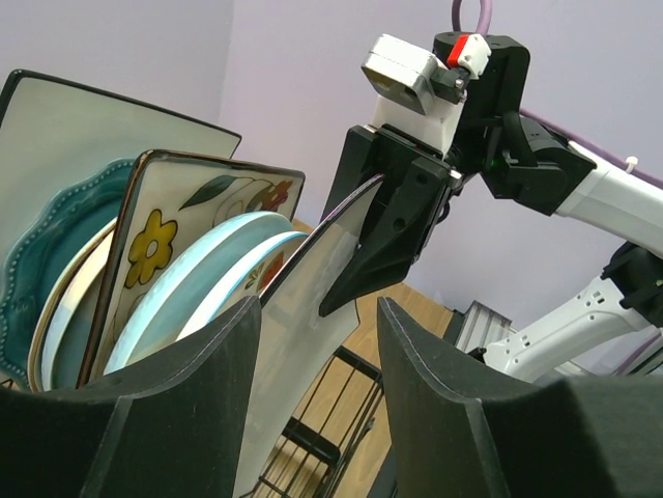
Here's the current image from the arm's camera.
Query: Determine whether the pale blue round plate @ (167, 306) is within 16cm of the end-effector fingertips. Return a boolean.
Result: true
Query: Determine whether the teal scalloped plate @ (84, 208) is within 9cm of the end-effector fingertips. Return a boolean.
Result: false
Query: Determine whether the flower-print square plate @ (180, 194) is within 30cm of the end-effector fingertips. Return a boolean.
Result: true
